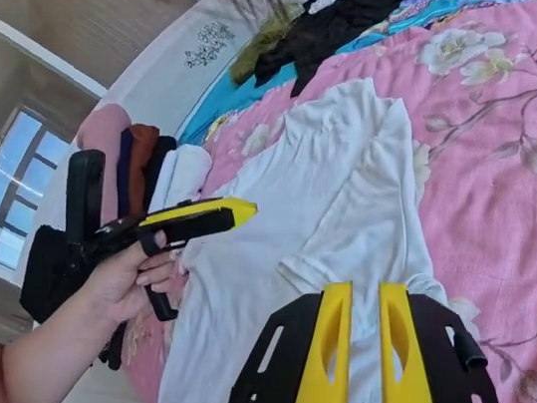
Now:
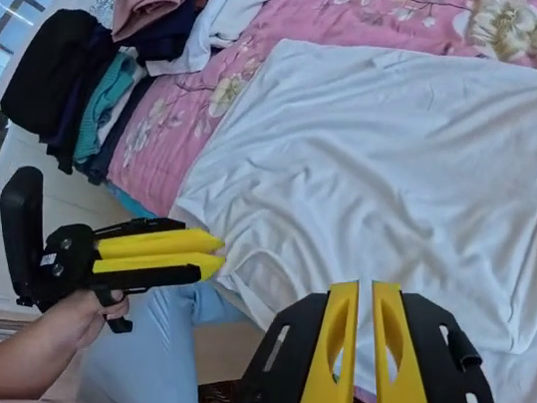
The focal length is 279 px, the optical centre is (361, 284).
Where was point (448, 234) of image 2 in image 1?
out of view
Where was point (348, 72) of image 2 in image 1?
[229, 317]
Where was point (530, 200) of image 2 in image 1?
out of view
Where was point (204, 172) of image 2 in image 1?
[166, 401]
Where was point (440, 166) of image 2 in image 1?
out of view
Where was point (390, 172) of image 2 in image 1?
out of view
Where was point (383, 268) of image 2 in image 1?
out of view
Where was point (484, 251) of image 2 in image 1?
out of view
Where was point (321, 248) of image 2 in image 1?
out of view
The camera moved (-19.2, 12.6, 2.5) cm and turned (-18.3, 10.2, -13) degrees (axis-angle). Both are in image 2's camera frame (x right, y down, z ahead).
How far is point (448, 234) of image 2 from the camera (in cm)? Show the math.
Same point in image 1: out of view, so can't triangulate
Depth by eye ≈ 19.1 cm
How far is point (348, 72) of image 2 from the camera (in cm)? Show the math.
Same point in image 1: (229, 317)
Lens distortion: too large to triangulate
Depth by eye ≈ 24.7 cm
